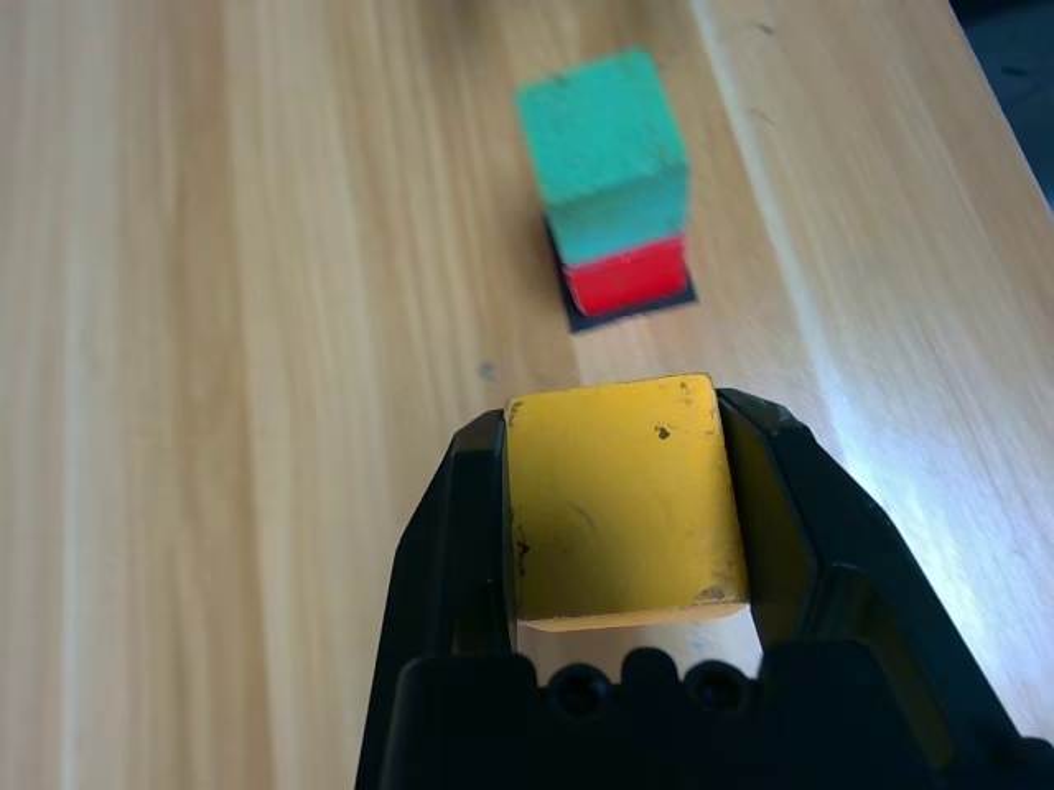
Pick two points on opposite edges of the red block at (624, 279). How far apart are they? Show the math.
Real span ≈ 3.9 cm
Endpoints: (572, 294), (683, 263)
Span in pixels = sqrt((683 - 572)^2 + (294 - 263)^2) = 115 px
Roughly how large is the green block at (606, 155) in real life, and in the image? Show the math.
Real span ≈ 5.3 cm
Endpoints: (579, 68), (635, 246)
Span in pixels = sqrt((635 - 579)^2 + (246 - 68)^2) = 187 px
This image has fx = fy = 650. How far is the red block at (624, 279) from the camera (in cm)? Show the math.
Depth = focal length * real span / span in pixels = 650 * 3.9 / 115 = 22.0 cm
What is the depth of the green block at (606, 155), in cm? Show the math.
Depth = focal length * real span / span in pixels = 650 * 5.3 / 187 = 18.4 cm
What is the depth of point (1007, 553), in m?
0.202
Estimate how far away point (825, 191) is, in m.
0.242
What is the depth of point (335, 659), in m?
0.235
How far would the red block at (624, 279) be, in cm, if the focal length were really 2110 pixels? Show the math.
Depth = focal length * real span / span in pixels = 2110 * 3.9 / 115 = 71.6 cm
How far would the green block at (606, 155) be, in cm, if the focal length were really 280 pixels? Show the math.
Depth = focal length * real span / span in pixels = 280 * 5.3 / 187 = 7.9 cm
